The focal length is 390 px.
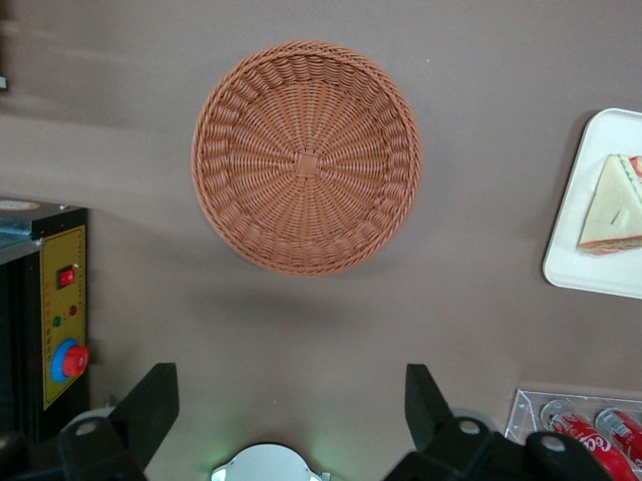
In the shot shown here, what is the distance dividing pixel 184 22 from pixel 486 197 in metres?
0.477

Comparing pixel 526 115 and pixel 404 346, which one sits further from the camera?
pixel 404 346

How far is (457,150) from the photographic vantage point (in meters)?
0.552

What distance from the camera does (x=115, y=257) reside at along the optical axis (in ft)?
1.853

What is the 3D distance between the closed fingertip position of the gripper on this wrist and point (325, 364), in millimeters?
478

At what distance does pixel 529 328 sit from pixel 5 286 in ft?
2.331

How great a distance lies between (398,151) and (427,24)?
173 millimetres

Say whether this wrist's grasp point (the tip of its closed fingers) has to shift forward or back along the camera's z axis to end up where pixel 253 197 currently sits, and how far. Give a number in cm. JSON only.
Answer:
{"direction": "forward", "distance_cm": 37.8}

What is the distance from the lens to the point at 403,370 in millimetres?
630

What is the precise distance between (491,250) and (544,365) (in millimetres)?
227

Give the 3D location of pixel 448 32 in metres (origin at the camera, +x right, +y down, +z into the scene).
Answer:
(0.167, -0.284, 0.515)

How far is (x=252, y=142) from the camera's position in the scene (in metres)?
0.525

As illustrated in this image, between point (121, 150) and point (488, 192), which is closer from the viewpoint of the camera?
point (121, 150)

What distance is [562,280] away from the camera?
60.0 centimetres

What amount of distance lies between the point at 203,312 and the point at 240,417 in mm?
192

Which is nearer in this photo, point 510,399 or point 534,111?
point 534,111

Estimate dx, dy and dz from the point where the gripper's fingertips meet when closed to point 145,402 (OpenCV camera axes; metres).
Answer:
(-0.044, -0.003, -0.042)

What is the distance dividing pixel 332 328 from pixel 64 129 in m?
0.470

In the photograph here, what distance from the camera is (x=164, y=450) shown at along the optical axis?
0.644 m

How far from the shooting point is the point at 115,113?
52.0cm

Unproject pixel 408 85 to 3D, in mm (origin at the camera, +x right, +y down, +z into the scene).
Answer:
(116, -218, 528)

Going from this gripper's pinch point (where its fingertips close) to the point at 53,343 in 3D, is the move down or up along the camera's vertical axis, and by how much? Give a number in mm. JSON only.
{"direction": "down", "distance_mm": 72}

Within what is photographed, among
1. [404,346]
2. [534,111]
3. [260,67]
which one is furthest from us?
[404,346]

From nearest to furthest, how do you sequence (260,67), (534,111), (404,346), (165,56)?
(260,67)
(165,56)
(534,111)
(404,346)

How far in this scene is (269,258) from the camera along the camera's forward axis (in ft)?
1.731

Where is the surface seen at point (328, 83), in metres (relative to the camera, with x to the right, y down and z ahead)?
(0.006, -0.212, 0.508)

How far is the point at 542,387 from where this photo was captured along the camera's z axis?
0.649 metres
